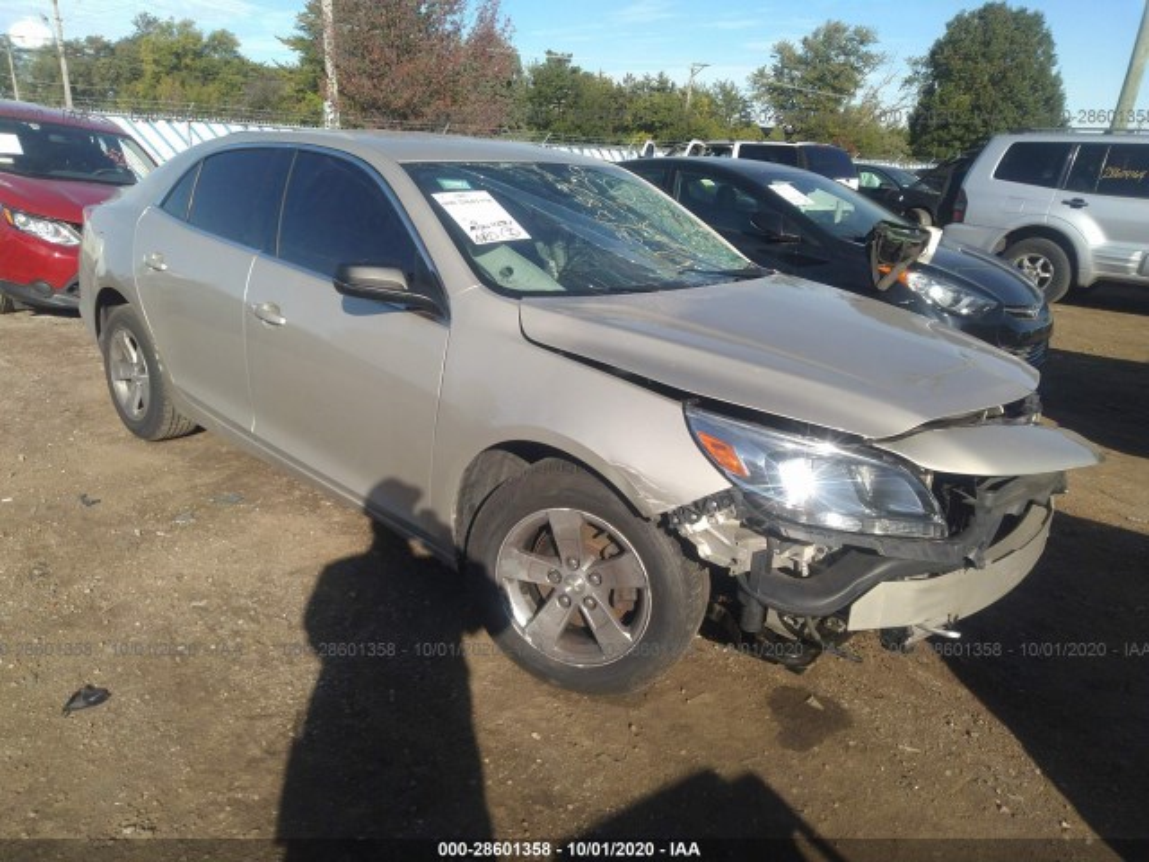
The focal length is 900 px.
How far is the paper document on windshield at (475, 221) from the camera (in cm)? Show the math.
Edge pixels: (433, 193), (531, 237)
Physical span ≈ 39.3 cm
Span in the image = √((531 - 433)² + (237 - 193)²) = 107 px
Depth = focal length × physical span / span in the image = 900 × 39.3 / 107 = 330.6 cm
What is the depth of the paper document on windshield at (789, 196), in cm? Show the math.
Edge pixels: (774, 182), (809, 206)
Physical span ≈ 30.3 cm
Span in the image = √((809 - 774)² + (206 - 182)²) = 42 px
Depth = focal length × physical span / span in the image = 900 × 30.3 / 42 = 649.3 cm
